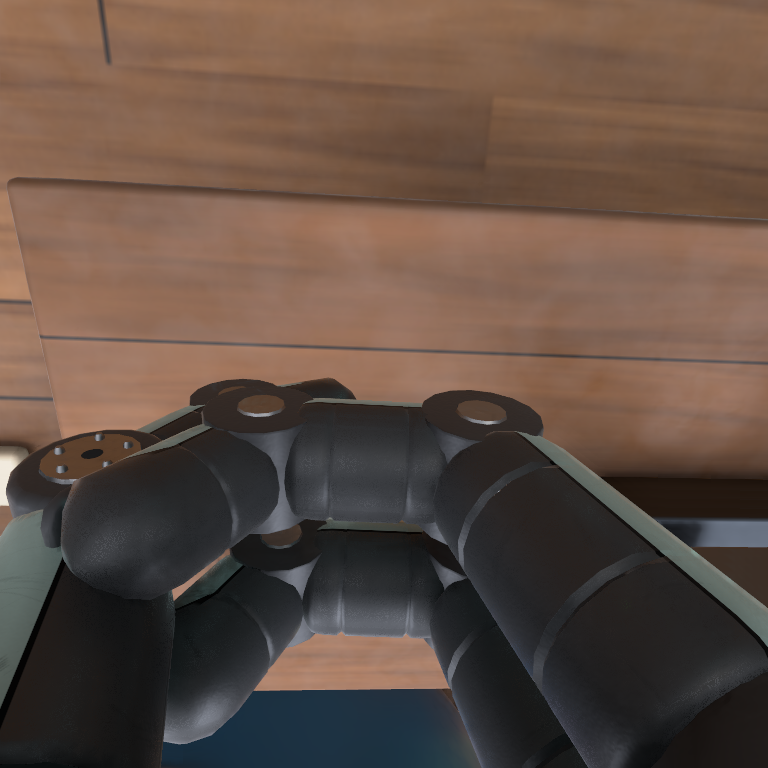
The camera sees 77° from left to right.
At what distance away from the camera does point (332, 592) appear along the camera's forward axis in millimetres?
95

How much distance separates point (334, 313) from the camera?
362mm

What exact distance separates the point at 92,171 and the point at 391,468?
2.209 ft

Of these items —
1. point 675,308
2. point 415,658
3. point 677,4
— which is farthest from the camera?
point 677,4

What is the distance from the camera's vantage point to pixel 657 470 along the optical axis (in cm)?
43.0

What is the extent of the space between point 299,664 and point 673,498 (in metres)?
0.395

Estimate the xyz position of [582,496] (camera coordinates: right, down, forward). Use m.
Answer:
(0.027, 0.015, 0.066)

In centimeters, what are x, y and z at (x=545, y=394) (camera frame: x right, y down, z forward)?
(13.3, 0.9, 39.6)

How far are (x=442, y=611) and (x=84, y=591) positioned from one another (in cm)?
6.1

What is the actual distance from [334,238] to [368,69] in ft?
1.122

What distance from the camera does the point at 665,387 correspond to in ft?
1.310

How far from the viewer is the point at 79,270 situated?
0.341 metres

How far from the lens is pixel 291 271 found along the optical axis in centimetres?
34.9

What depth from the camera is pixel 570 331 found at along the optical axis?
377 mm

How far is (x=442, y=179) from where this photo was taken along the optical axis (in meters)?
0.608

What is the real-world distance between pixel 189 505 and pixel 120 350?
0.344 meters

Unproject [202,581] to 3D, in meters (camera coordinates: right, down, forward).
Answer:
(-0.035, 0.038, 0.092)

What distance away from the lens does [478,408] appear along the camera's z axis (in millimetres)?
92

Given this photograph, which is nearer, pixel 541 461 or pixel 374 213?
pixel 541 461

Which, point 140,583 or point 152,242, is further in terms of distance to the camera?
point 152,242

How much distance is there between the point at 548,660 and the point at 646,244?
1.219 ft

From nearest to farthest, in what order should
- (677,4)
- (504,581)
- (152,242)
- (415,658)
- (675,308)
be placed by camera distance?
(504,581), (152,242), (675,308), (415,658), (677,4)
